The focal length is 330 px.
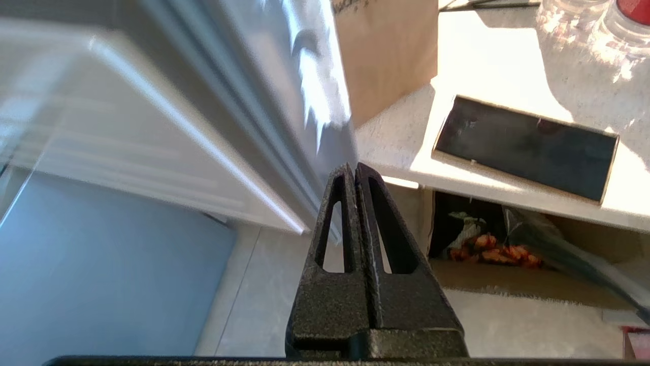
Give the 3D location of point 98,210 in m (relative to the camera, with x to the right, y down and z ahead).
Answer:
(-0.474, 0.053, 0.676)

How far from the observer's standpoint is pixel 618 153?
1.099ft

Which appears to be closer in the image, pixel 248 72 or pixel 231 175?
pixel 248 72

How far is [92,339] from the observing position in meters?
0.72

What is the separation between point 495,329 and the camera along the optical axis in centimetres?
106.5

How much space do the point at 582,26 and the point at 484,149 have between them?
0.676 feet

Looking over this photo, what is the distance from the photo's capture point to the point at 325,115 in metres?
0.22

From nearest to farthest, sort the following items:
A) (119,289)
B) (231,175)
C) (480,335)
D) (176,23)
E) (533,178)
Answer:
(176,23) → (231,175) → (533,178) → (119,289) → (480,335)

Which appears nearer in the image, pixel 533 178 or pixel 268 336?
pixel 533 178

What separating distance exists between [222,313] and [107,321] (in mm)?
414

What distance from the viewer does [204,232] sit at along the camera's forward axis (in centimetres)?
101.8

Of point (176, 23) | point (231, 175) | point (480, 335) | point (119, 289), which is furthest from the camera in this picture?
point (480, 335)

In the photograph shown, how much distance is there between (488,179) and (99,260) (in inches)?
30.33

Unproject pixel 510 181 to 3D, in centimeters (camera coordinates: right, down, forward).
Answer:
(19.6, -0.4, 34.5)

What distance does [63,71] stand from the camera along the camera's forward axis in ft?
0.42

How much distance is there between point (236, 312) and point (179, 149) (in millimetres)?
1049

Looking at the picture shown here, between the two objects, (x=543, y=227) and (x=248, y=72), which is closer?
(x=248, y=72)

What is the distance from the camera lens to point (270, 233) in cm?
117.8

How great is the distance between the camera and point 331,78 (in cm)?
19.3

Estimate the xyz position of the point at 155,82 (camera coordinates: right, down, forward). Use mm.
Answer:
(-64, -39, 122)

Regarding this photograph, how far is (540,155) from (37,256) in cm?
80.1

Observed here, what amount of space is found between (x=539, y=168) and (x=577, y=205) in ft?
0.17

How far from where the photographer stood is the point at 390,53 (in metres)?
0.33
